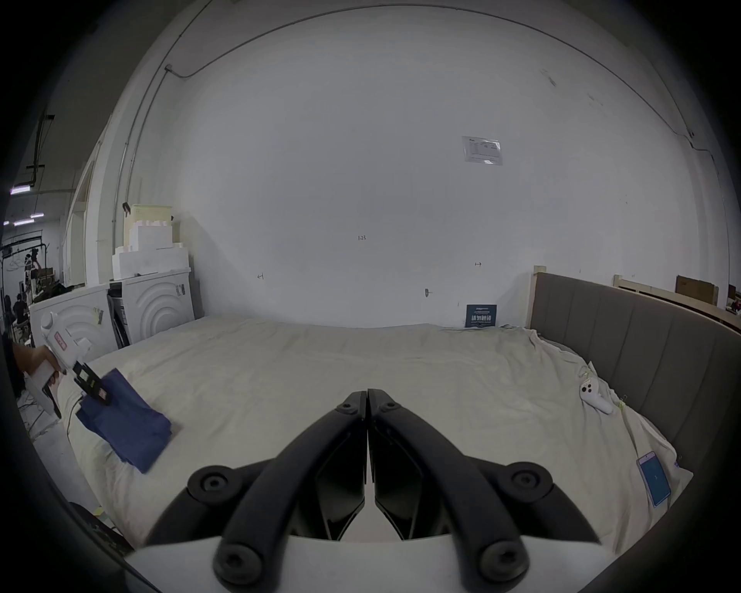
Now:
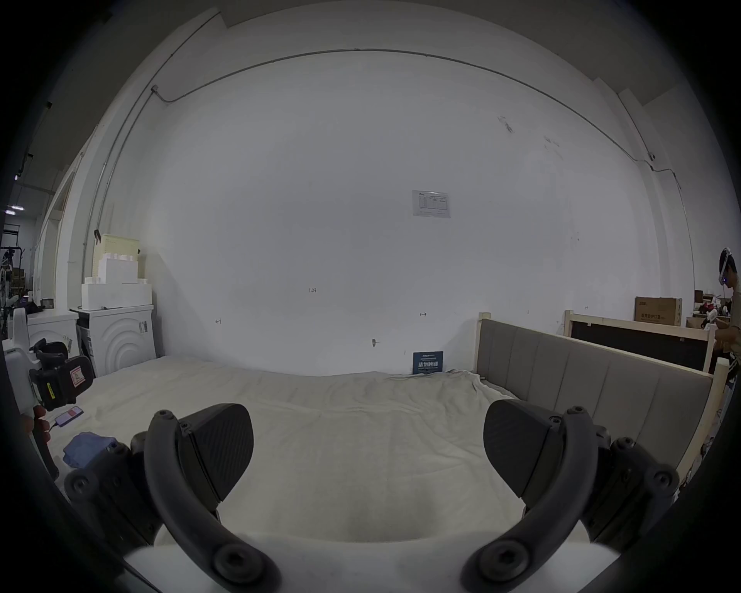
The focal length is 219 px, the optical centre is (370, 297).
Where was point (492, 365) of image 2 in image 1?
[548, 321]
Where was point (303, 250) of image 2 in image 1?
[350, 197]
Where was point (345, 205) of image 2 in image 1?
[393, 151]
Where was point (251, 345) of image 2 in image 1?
[296, 298]
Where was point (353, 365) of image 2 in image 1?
[404, 316]
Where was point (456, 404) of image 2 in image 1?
[517, 358]
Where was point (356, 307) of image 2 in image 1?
[408, 254]
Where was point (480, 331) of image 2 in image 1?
[535, 285]
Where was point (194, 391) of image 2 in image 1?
[236, 346]
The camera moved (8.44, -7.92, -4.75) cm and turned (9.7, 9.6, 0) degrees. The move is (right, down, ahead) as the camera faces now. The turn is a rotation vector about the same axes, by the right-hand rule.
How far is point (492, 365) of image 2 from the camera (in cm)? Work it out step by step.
In image 1: (548, 321)
Lens distortion: too large to triangulate
Depth by eye ≈ 90.6 cm
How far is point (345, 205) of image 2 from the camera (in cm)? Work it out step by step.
In image 1: (393, 151)
Lens distortion: too large to triangulate
Depth by eye ≈ 116.4 cm
